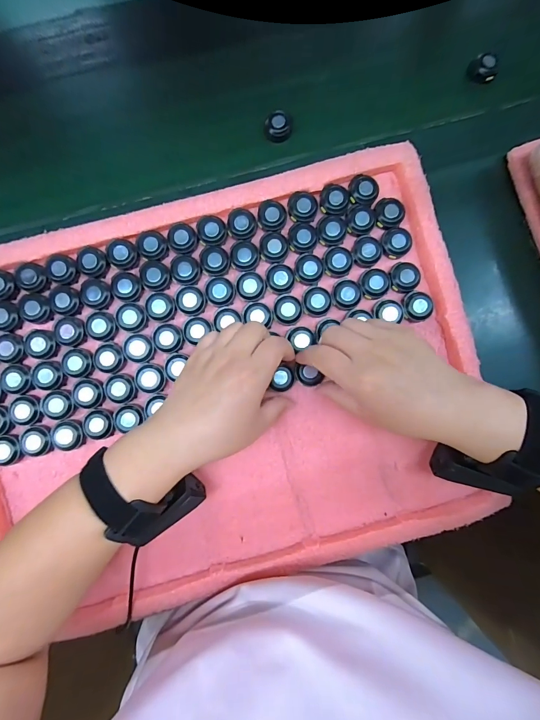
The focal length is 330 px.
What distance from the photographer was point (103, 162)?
38.8cm

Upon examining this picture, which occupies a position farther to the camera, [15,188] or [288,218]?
[15,188]

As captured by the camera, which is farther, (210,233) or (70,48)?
(70,48)

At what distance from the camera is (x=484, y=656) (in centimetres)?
19.7

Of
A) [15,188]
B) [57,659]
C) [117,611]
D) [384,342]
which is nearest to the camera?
[384,342]

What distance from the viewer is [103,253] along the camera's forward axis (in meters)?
0.324

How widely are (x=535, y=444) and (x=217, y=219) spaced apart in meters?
0.325

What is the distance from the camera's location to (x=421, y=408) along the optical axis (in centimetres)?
24.5

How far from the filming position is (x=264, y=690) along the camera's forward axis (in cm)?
20.5

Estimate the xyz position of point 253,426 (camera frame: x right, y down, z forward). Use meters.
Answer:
(-0.013, 0.053, 0.261)

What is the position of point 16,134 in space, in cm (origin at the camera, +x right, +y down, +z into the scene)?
(-30.1, -26.8, 38.8)

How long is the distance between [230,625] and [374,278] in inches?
12.87

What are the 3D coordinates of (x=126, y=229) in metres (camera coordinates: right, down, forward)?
(-0.141, -0.128, 0.320)

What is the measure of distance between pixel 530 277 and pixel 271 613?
16.44 inches

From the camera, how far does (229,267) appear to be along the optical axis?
0.328m

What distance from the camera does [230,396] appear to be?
244 millimetres

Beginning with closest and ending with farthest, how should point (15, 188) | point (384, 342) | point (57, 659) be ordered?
point (384, 342)
point (15, 188)
point (57, 659)

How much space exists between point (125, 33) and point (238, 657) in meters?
0.629

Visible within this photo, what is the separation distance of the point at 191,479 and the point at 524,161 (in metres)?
0.456

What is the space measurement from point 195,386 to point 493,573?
74.3cm

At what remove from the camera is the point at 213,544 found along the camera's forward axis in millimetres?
323

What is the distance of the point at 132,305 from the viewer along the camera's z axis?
323 mm

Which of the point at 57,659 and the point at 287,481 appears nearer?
the point at 287,481
